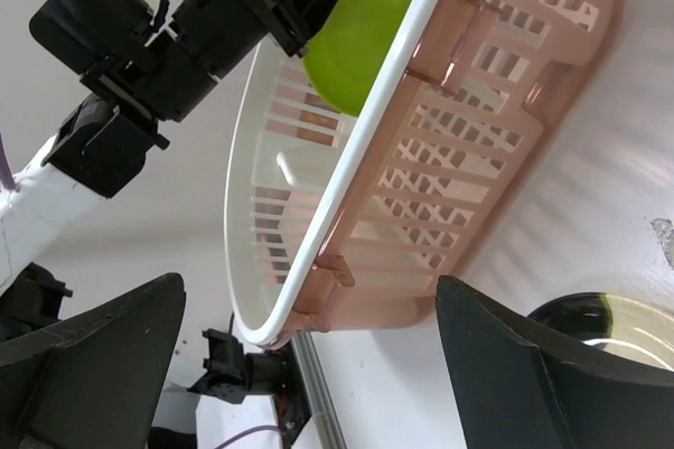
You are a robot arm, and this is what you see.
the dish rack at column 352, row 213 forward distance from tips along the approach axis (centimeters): 10.7
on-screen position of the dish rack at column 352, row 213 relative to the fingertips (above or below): above
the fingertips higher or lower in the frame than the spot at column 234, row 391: higher
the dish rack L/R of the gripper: right
